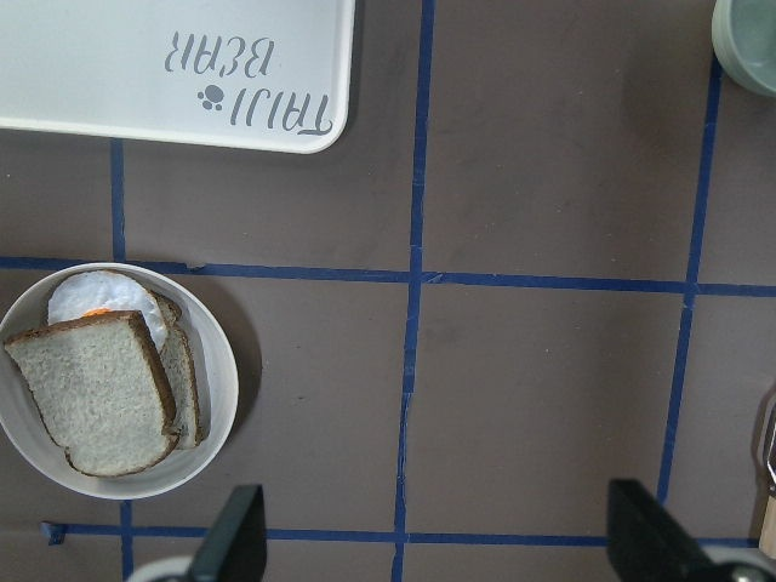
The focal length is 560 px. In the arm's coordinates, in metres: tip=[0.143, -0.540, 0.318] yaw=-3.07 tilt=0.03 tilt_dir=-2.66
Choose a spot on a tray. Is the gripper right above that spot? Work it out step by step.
Tray: pixel (233, 73)
Spot straight below the gripper: (394, 322)
Error right in the image ≈ -0.122 m
Error up in the image ≈ 0.203 m
Image right, in the arm's axes = (cos(yaw), sin(yaw)) = (cos(-3.07), sin(-3.07)) = (-0.997, -0.072)
Image up, in the arm's axes = (-sin(yaw), cos(yaw)) = (0.072, -0.997)
Move = error right × image right + error up × image up = -0.122 × (-0.997, -0.072) + 0.203 × (0.072, -0.997) = (0.136, -0.194) m
New position = tip + move = (0.143, -0.540) + (0.136, -0.194) = (0.279, -0.734) m
Distance to move = √(0.136² + (-0.194)²) = 0.237 m
Lined up (within 0.02 m)? 0.237 ≥ 0.02, so no
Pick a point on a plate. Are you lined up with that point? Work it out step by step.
Plate: pixel (211, 352)
Spot straight below the gripper: (394, 322)
Error right in the image ≈ -0.156 m
Error up in the image ≈ -0.021 m
Image right, in the arm's axes = (cos(yaw), sin(yaw)) = (cos(-3.07), sin(-3.07)) = (-0.997, -0.072)
Image up, in the arm's axes = (-sin(yaw), cos(yaw)) = (0.072, -0.997)
Move = error right × image right + error up × image up = -0.156 × (-0.997, -0.072) + (-0.021) × (0.072, -0.997) = (0.154, 0.032) m
New position = tip + move = (0.143, -0.540) + (0.154, 0.032) = (0.297, -0.508) m
Distance to move = √(0.154² + 0.032²) = 0.157 m
Lined up (within 0.02 m)? 0.157 ≥ 0.02, so no
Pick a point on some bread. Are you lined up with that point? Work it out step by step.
Bread: pixel (92, 370)
Spot straight below the gripper: (394, 322)
Error right in the image ≈ -0.235 m
Error up in the image ≈ -0.024 m
Image right, in the arm's axes = (cos(yaw), sin(yaw)) = (cos(-3.07), sin(-3.07)) = (-0.997, -0.072)
Image up, in the arm's axes = (-sin(yaw), cos(yaw)) = (0.072, -0.997)
Move = error right × image right + error up × image up = -0.235 × (-0.997, -0.072) + (-0.024) × (0.072, -0.997) = (0.233, 0.041) m
New position = tip + move = (0.143, -0.540) + (0.233, 0.041) = (0.376, -0.499) m
Distance to move = √(0.233² + 0.041²) = 0.237 m
Lined up (within 0.02 m)? 0.237 ≥ 0.02, so no
